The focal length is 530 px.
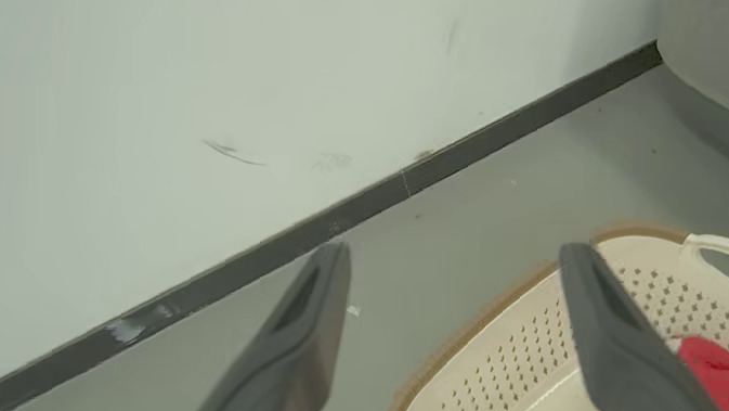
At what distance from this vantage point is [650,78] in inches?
26.06

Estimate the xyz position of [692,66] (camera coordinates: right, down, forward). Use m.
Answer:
(0.328, -0.140, 0.477)

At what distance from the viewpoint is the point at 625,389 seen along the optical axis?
7.1 centimetres

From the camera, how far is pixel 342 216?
25.07 inches

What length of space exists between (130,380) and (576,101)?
2.006 feet

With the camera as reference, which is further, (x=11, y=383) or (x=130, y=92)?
(x=11, y=383)

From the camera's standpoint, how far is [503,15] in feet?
1.758

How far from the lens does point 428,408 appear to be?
36.6 centimetres

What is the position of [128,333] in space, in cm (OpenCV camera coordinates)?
(-24.9, 13.7, 62.6)

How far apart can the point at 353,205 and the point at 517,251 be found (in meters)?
0.196

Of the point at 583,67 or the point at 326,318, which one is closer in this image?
the point at 326,318

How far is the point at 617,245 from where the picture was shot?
0.385 meters

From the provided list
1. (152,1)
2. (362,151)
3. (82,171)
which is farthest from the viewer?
(362,151)

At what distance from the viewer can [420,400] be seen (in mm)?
359

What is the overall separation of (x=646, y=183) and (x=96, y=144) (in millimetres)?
548

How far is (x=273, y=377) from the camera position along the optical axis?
76 millimetres

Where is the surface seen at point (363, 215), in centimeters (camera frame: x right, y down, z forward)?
(0.1, 1.2, 64.5)

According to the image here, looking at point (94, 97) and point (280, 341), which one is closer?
point (280, 341)

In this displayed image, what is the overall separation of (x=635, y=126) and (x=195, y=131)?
1.649 ft

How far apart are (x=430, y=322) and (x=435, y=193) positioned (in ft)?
0.559

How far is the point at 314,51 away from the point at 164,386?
1.229 feet

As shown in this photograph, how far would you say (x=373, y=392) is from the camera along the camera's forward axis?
513 millimetres

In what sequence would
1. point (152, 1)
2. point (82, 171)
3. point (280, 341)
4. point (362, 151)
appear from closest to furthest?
1. point (280, 341)
2. point (152, 1)
3. point (82, 171)
4. point (362, 151)
